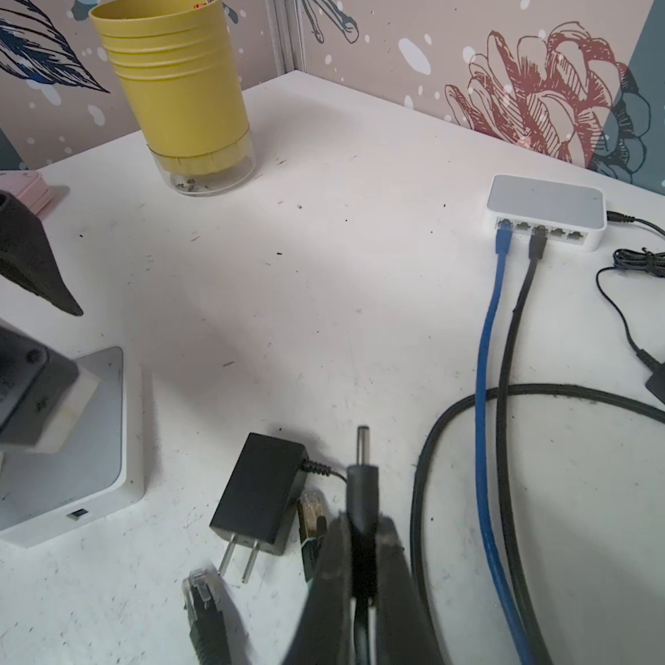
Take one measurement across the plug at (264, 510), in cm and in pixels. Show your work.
True size ≈ 3.8 cm
Edge pixels: (220, 497), (291, 518)
Size in pixels = √((291 - 220)² + (518 - 497)²) = 74 px
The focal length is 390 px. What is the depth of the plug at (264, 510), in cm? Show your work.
Distance from the camera = focal length × true size / size in pixels = 390 × 3.8 / 74 = 20.0 cm
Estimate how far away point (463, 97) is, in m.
0.541
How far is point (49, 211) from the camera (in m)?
0.425
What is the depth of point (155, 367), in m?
0.284
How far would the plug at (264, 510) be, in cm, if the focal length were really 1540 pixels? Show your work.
Distance from the camera = focal length × true size / size in pixels = 1540 × 3.8 / 74 = 79.1 cm
